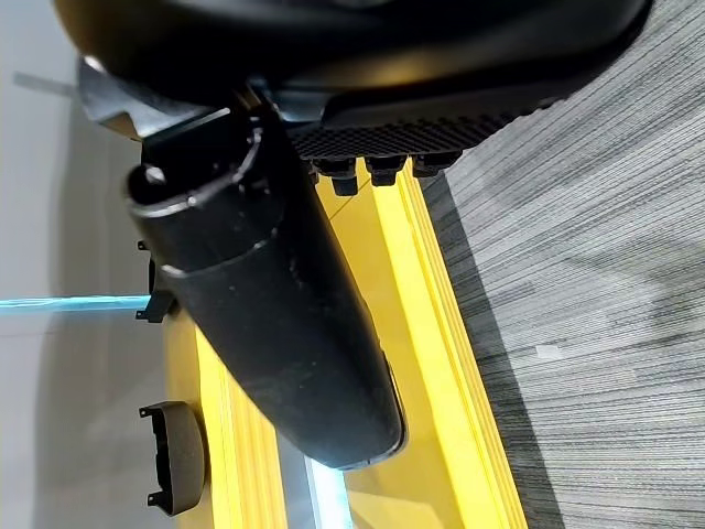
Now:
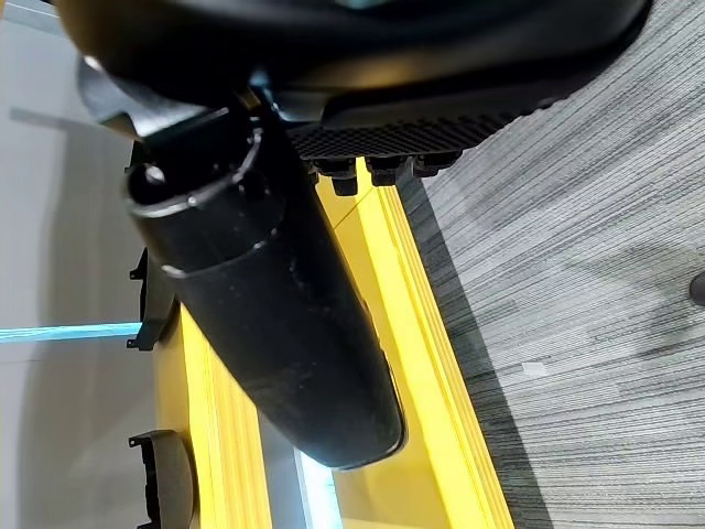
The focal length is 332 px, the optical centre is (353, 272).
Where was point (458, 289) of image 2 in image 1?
[473, 269]
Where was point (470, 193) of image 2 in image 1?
[490, 168]
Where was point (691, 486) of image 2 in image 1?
[704, 474]
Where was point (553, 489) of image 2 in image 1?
[561, 471]
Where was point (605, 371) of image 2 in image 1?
[623, 356]
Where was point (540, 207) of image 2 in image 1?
[564, 184]
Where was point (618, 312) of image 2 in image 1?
[641, 296]
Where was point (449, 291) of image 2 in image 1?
[463, 271]
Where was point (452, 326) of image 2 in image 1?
[465, 306]
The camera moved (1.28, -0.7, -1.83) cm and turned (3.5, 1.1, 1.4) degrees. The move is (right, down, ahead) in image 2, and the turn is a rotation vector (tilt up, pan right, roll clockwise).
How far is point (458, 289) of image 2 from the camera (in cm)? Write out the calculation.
Match in image 1: (473, 269)
Lens distortion: small
With the camera's turn undone = (473, 269) rotated by (-3.5, -1.1, -1.4) degrees = (466, 286)
Shift in x = 466 − 458 = 8 px, too small to triangulate
Depth ≈ 88.8 cm
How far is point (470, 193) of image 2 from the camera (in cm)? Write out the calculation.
Match in image 1: (490, 168)
Lens distortion: small
With the camera's turn undone = (490, 168) rotated by (-3.5, -1.1, -1.4) degrees = (478, 187)
Shift in x = 478 − 470 = 8 px, too small to triangulate
Depth ≈ 87.5 cm
